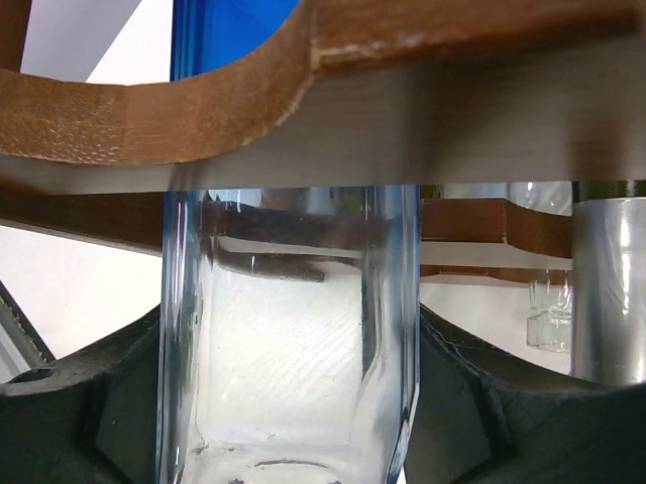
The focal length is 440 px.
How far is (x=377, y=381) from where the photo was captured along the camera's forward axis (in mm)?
98

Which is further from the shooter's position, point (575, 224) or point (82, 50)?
point (82, 50)

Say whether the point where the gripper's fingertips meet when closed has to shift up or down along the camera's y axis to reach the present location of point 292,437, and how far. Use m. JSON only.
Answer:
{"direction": "down", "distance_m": 0.026}

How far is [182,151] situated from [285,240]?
0.04m

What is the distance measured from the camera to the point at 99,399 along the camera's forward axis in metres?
0.07

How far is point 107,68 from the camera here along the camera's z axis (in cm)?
40.9

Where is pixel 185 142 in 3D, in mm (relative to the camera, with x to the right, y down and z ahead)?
(-22, -16, 68)

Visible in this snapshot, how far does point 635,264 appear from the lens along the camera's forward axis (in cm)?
12.2

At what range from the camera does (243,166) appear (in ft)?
0.23

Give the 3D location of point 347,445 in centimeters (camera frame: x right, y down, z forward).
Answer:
(0.5, 4.5, 9.6)

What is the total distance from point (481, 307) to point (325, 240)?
208 mm

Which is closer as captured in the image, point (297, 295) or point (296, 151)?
point (296, 151)

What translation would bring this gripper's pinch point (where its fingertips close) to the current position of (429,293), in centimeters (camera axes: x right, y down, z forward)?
(8.0, 1.7, 13.9)

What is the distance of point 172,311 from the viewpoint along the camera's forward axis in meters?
0.10

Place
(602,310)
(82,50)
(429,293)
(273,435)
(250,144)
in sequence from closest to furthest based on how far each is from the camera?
1. (250,144)
2. (273,435)
3. (602,310)
4. (429,293)
5. (82,50)

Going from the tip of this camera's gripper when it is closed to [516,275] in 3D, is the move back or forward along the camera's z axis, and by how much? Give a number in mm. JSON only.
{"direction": "forward", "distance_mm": 97}

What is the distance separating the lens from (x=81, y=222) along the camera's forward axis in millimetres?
118

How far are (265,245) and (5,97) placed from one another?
0.183 ft

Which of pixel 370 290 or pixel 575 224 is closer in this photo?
pixel 370 290

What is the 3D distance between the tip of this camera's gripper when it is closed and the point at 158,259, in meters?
0.24

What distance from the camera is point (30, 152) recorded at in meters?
0.07

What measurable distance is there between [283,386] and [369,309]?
26 mm

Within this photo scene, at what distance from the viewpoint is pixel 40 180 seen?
0.08 metres

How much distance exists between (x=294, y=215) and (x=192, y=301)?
0.100 feet

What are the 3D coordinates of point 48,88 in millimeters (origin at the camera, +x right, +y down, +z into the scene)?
(-47, -27, 72)

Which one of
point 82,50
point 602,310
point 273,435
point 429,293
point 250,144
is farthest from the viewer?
point 82,50

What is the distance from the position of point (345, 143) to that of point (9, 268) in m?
0.47
